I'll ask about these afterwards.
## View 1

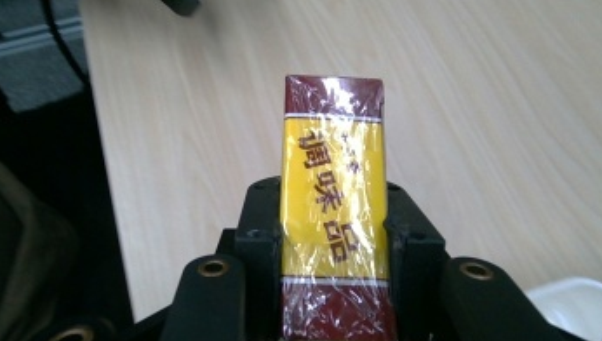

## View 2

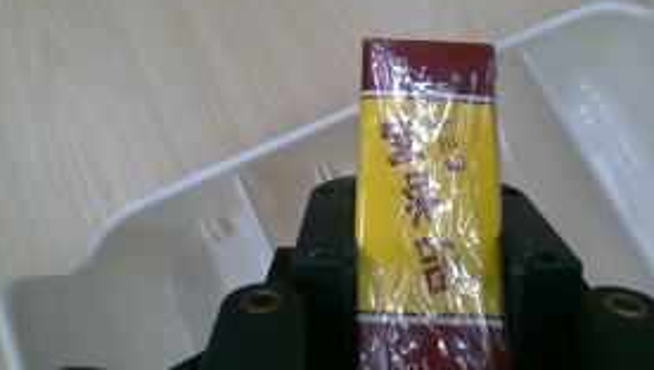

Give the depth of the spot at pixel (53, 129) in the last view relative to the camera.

approximately 24.7 cm

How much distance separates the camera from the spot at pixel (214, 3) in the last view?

approximately 25.6 cm

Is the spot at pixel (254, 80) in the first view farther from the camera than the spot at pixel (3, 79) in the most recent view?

yes

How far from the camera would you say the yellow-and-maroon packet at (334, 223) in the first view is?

approximately 8.3 cm

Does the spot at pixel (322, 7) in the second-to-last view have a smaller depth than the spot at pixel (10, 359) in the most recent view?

no

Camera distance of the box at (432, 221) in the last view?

approximately 8.3 cm

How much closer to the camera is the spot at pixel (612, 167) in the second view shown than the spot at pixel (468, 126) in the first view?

11.2 cm

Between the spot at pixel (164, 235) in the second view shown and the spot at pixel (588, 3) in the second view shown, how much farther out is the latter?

approximately 3.3 cm

